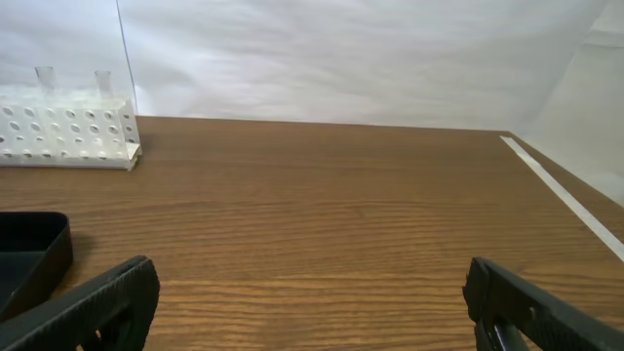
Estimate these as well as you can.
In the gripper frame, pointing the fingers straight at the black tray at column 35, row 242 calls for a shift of 10.4 inches left and 4.8 inches down.
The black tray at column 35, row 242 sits 13.0 inches from the gripper's fingertips.
